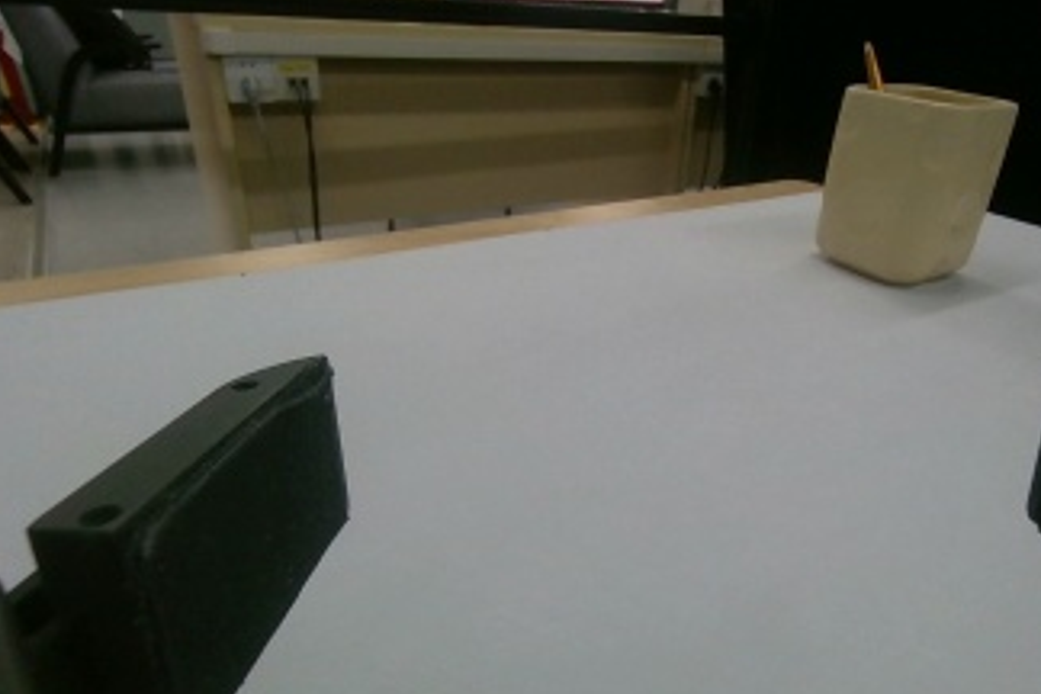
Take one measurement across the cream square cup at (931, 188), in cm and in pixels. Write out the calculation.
Actual size ~ 9.7 cm
Edge pixels: (831, 168), (988, 200)
Size in pixels = sqrt((988 - 831)**2 + (200 - 168)**2) = 160 px
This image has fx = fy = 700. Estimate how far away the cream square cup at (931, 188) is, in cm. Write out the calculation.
Depth = focal length * actual size / size in pixels = 700 * 9.7 / 160 = 42.4 cm
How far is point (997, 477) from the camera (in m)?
0.270
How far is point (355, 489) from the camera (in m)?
0.237
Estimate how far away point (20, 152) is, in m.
3.084
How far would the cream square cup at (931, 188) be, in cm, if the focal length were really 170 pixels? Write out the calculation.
Depth = focal length * actual size / size in pixels = 170 * 9.7 / 160 = 10.3 cm
